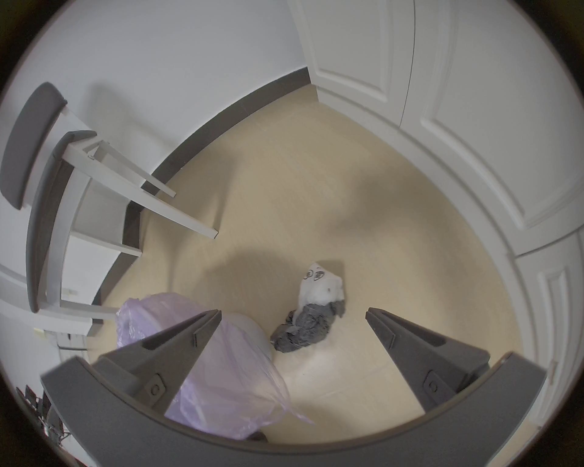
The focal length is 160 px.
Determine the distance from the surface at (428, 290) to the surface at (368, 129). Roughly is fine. 481 millimeters
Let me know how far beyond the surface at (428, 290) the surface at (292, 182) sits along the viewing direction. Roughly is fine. 175 millimeters
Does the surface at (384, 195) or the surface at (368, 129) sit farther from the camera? the surface at (368, 129)
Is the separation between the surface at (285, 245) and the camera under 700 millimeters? yep
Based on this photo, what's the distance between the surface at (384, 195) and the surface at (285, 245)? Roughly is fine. 272 millimeters
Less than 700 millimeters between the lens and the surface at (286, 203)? yep
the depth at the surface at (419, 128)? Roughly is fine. 244 millimeters
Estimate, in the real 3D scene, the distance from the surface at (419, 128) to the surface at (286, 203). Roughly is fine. 371 millimeters
